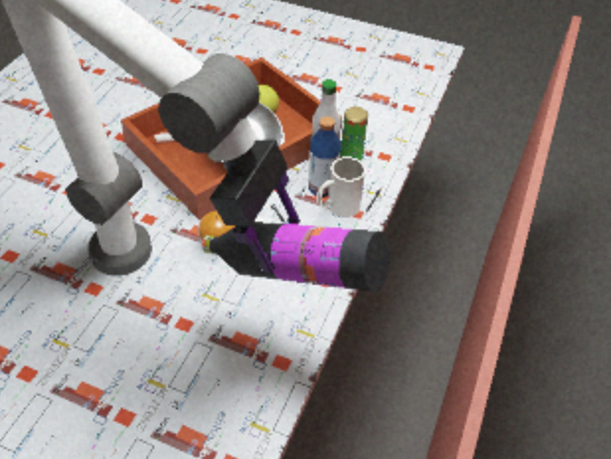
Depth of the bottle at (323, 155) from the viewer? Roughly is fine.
The camera is 4ft from the bottle at (323, 155).

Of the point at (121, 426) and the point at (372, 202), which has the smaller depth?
the point at (121, 426)

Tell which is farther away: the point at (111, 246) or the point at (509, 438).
The point at (509, 438) is deeper.

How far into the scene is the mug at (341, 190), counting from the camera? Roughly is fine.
4ft, roughly.

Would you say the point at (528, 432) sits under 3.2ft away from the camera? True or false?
false

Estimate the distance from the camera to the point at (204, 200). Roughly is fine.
Looks like 4ft.

